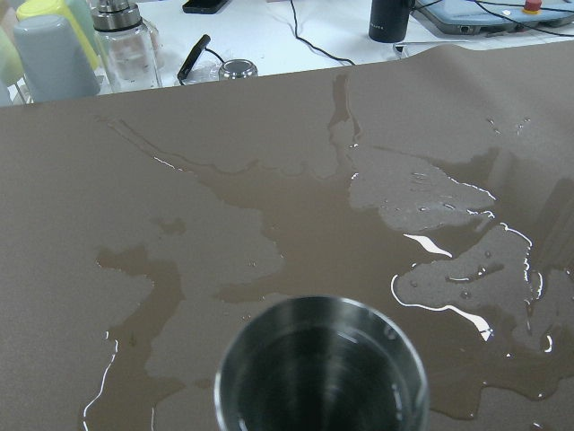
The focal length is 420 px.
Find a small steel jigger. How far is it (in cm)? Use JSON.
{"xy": [321, 373], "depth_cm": 12.0}
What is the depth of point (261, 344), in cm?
10.9
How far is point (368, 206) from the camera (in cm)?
30.7
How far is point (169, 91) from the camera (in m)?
0.443
